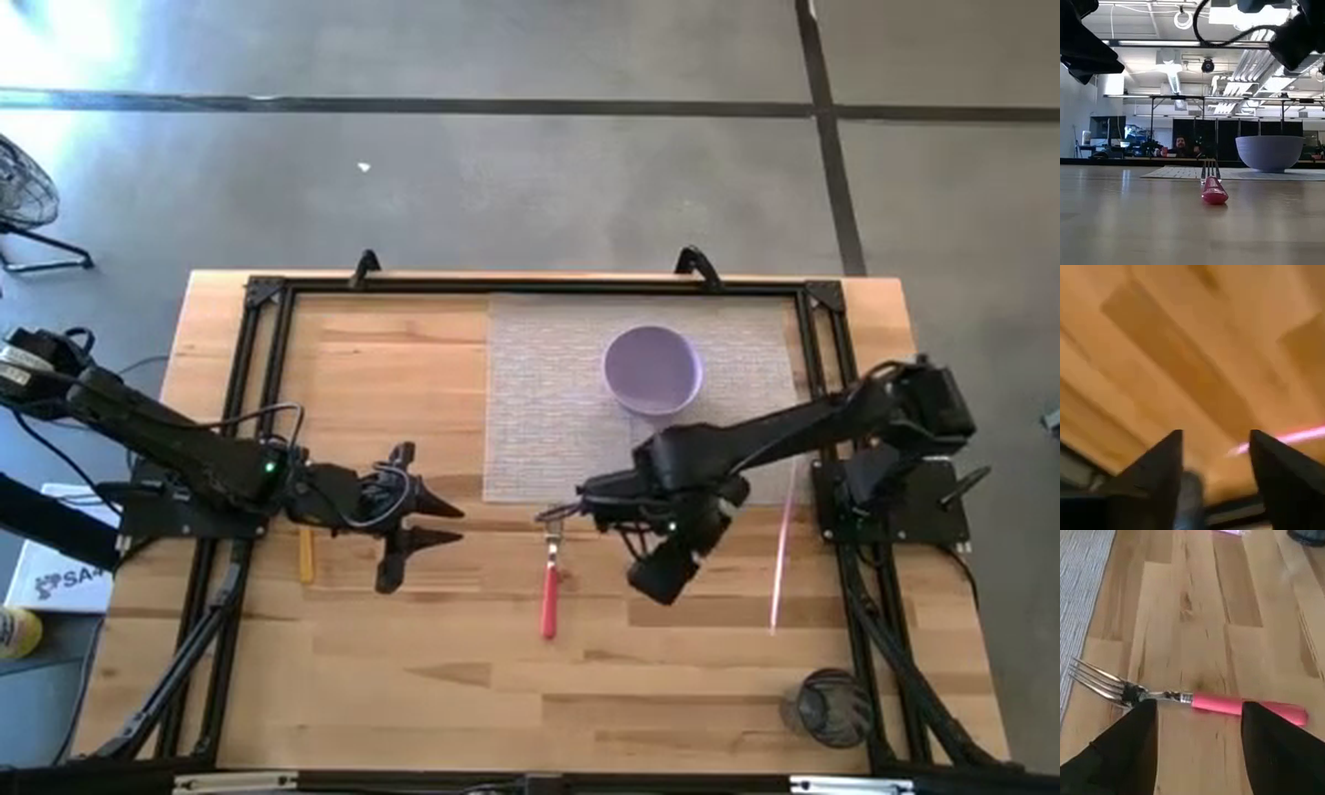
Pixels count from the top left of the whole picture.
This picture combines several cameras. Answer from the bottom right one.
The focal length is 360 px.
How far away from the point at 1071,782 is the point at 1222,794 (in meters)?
0.205

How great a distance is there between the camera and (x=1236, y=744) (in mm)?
277

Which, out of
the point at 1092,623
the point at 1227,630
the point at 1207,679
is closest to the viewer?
the point at 1207,679

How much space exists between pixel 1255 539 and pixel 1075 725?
38.8cm

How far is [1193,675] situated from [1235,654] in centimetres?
5.2

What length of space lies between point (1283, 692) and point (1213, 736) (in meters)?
0.084

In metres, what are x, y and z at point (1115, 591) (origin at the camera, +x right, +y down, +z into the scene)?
(-0.084, -0.077, 0.386)

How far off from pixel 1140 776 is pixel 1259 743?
0.108 feet

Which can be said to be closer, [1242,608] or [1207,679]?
[1207,679]

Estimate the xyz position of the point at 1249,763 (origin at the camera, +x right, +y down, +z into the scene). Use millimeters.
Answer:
(15, 28, 100)

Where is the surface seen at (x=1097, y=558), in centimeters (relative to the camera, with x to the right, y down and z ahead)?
(-11.5, -12.6, 42.5)

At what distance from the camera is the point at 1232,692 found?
0.313 meters

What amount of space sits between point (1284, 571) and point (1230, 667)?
0.204m

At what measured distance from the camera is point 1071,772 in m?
0.062

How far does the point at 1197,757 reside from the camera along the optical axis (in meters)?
0.263

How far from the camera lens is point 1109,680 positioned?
0.299 metres

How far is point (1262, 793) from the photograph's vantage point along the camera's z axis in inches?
3.55

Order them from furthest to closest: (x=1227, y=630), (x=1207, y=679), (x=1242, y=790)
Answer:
(x=1227, y=630) > (x=1207, y=679) > (x=1242, y=790)

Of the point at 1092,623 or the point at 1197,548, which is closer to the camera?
the point at 1092,623

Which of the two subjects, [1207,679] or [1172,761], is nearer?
[1172,761]

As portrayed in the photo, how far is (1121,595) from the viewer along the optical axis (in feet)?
1.250

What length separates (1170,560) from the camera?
44.7 centimetres

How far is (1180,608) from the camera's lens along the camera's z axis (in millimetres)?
383
